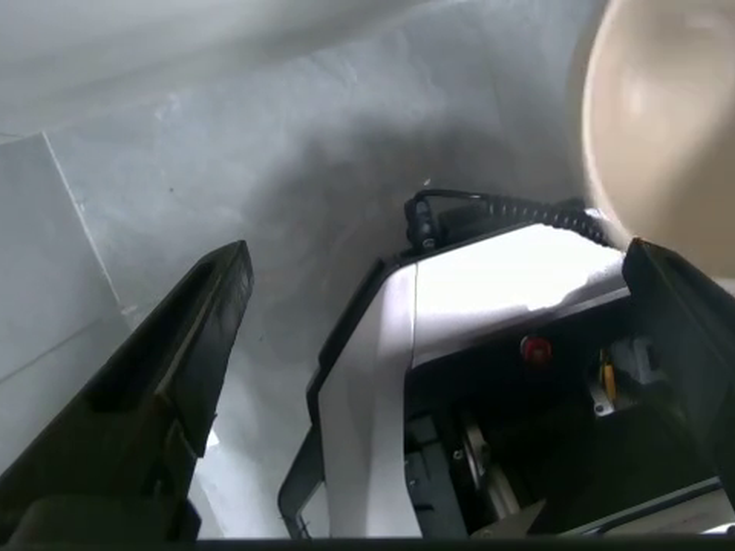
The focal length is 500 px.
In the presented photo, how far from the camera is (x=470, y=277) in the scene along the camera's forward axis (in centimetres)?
45.1

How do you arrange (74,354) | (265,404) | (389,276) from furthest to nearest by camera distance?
(265,404), (74,354), (389,276)

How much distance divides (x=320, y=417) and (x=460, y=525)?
0.21 m

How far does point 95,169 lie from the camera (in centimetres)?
63.8

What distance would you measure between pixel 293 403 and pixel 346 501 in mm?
247

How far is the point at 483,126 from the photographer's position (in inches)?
25.79

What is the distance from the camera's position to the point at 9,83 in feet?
1.16

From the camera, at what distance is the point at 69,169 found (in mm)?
637

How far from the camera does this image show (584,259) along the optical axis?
0.45 metres

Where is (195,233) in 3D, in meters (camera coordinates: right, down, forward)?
(-0.222, -0.055, 0.665)

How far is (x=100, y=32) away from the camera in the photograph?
31.5 cm

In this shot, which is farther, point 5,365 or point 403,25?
point 403,25

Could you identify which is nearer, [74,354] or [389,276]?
[389,276]

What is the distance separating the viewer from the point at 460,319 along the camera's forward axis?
466 mm

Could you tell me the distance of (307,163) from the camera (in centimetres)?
65.2

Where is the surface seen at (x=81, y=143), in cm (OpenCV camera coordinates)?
(-34.5, -16.1, 63.1)

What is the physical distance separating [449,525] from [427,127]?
0.48m

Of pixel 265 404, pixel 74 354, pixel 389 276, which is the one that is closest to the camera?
pixel 389 276

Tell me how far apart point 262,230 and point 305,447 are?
0.29 m

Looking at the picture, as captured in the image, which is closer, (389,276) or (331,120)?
(389,276)

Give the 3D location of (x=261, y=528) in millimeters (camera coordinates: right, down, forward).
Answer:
(-167, 402, 796)

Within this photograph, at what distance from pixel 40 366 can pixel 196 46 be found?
0.34 m

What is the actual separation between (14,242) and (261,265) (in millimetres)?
264
